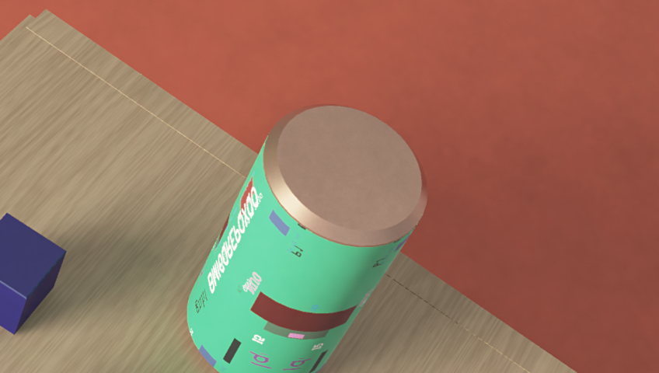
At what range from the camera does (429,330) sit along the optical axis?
71.4 cm

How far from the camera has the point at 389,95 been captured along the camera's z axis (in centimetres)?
115.0

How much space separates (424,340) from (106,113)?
0.590 ft

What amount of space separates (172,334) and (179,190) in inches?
3.00

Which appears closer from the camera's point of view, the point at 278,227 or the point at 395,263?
the point at 278,227

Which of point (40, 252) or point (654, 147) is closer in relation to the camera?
point (40, 252)

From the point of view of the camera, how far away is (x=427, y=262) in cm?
107.1

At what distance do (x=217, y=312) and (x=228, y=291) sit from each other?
0.016 metres

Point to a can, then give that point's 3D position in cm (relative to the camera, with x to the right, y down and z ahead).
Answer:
(305, 242), at (-0.9, 2.1, 57.9)

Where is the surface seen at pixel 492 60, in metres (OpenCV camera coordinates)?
(0.125, -0.097, 1.208)

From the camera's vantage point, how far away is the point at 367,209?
1.911 ft

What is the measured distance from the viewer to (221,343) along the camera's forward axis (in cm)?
64.6

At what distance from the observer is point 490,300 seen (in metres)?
1.070

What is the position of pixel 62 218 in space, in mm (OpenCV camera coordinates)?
(-117, 14, 684)

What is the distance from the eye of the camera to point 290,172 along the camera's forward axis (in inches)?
22.86

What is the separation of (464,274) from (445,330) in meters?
0.360

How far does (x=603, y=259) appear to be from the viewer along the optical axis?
44.31 inches

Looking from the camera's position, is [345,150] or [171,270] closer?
[345,150]
